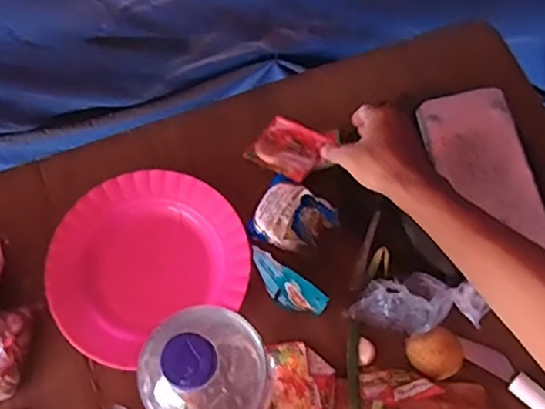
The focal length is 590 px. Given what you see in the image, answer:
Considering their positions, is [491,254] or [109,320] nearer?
[491,254]

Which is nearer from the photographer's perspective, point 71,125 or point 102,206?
point 102,206

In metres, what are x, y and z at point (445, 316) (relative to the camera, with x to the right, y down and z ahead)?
(0.178, 0.115, 0.608)

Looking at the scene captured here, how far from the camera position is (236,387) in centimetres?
38.2

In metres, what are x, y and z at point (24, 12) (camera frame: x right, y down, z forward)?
(-0.326, -0.252, 0.769)

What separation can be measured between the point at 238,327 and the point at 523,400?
37.2 cm

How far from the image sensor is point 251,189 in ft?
2.265

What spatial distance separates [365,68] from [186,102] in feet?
1.335

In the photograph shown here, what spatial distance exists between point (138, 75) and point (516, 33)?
88.6 centimetres

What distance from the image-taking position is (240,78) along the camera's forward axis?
1090 millimetres

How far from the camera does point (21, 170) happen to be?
0.736 m

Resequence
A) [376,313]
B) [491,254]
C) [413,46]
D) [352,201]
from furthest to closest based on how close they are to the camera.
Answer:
1. [413,46]
2. [352,201]
3. [376,313]
4. [491,254]

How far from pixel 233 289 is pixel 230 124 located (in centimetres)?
21.2

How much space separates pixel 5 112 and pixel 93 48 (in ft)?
0.601

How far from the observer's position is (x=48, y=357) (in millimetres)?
622

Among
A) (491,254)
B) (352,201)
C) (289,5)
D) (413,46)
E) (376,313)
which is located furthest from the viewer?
(289,5)

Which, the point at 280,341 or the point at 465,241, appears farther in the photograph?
the point at 280,341

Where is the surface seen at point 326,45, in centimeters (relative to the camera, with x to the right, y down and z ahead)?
(10.1, -30.0, 110.9)

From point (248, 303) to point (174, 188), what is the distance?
16.1cm

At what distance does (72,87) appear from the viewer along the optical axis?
95.3 cm

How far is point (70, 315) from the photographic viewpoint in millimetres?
628

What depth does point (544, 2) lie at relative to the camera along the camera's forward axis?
1.220m

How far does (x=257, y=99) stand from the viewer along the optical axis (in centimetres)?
75.4
